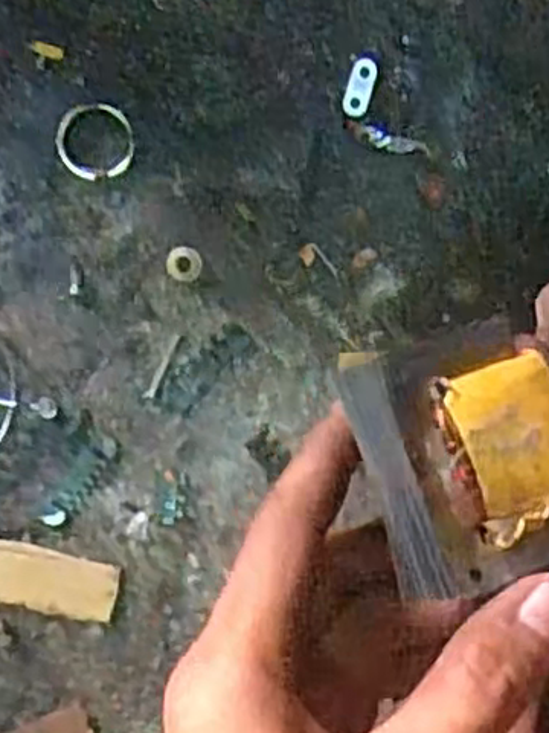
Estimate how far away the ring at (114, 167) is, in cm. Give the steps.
Edge pixels: (54, 142), (135, 142)
Actual size ≈ 3.4 cm
Apparent size = 135 − 54 = 81 px
Focal length ≈ 1020 px
Distance = focal length × actual size ÷ apparent size = 1020 × 3.4 ÷ 81 = 42.8 cm
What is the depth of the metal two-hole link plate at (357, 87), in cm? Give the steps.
Edge pixels: (369, 56), (351, 118)
Actual size ≈ 2.7 cm
Apparent size = √((369 − 351)² + (118 − 56)²) = 65 px
Distance = focal length × actual size ÷ apparent size = 1020 × 2.7 ÷ 65 = 42.4 cm
